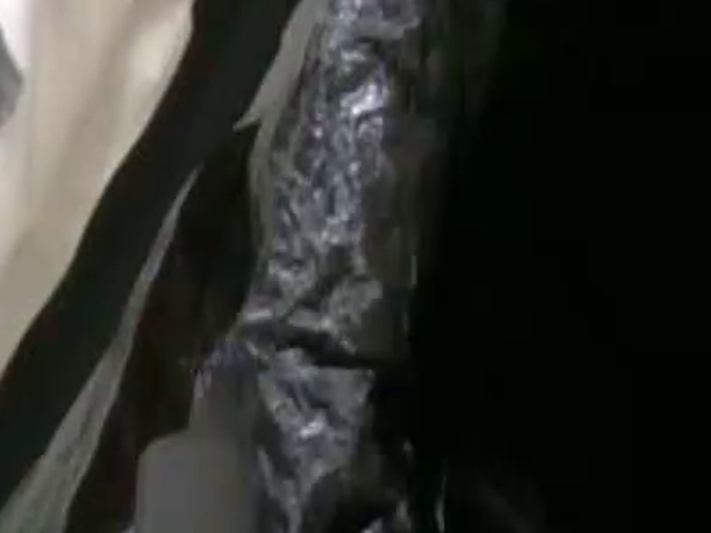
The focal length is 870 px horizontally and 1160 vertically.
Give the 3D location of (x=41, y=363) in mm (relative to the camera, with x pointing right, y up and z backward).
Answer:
(-132, -29, -347)

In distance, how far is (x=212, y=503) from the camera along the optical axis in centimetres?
10.7

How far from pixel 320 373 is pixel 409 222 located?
22 millimetres

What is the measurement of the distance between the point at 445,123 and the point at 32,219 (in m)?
0.195

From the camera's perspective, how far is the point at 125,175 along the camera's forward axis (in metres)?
0.403

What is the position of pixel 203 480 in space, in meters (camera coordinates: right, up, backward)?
(-0.019, -0.020, -0.108)

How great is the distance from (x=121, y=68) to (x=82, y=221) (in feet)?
0.163

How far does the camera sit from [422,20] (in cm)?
13.2

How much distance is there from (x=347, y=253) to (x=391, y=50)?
0.083 feet

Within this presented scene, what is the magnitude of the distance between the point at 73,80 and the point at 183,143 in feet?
0.520

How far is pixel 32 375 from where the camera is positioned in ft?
1.126

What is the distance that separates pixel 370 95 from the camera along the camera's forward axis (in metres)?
0.125

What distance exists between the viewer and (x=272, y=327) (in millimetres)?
111

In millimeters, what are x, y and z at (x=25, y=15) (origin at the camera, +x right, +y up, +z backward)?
(-106, 61, -274)

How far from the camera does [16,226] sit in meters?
0.272

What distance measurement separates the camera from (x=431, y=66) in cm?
13.2

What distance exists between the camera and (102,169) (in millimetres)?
356
